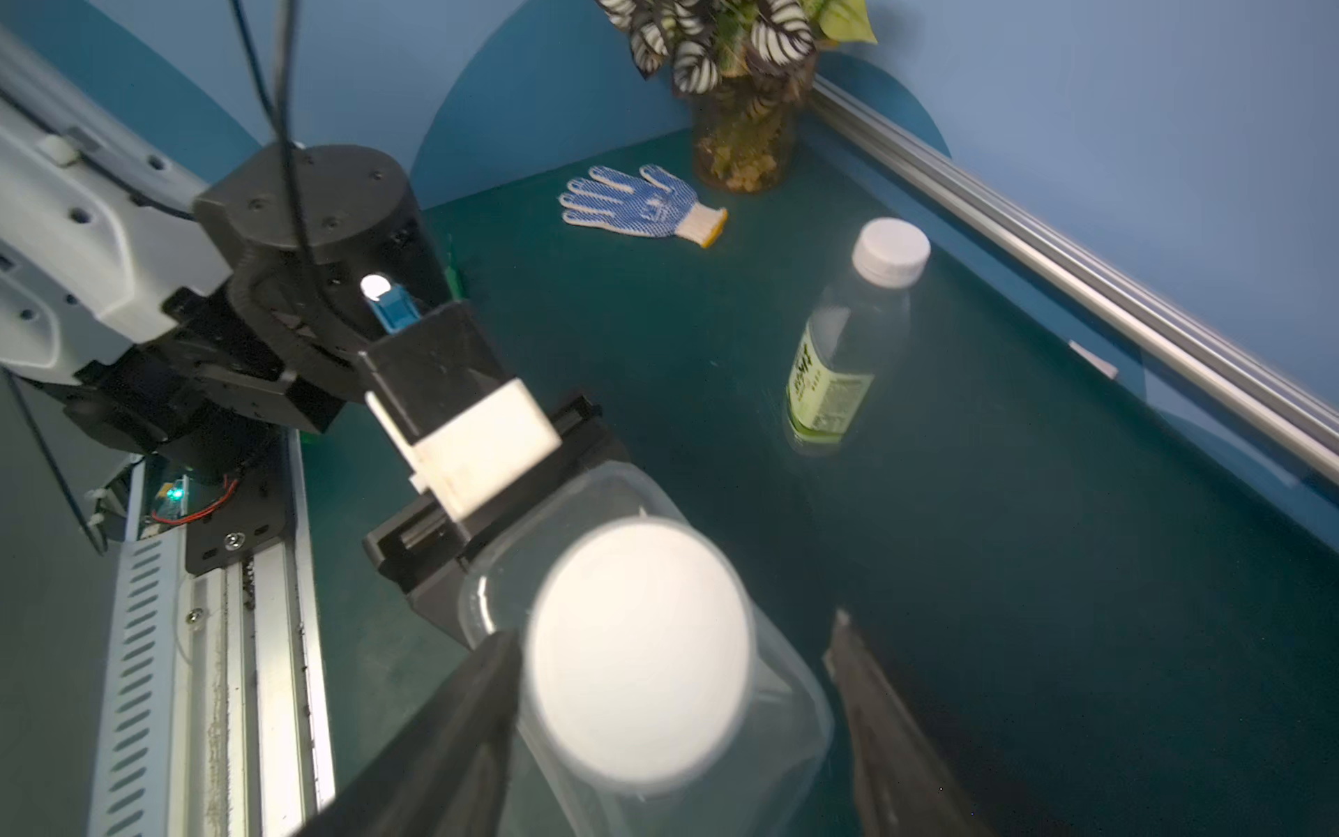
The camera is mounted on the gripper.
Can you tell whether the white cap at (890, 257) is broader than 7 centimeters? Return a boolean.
False

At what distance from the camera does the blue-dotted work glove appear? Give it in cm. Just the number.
63.3

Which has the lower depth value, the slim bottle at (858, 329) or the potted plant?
slim bottle

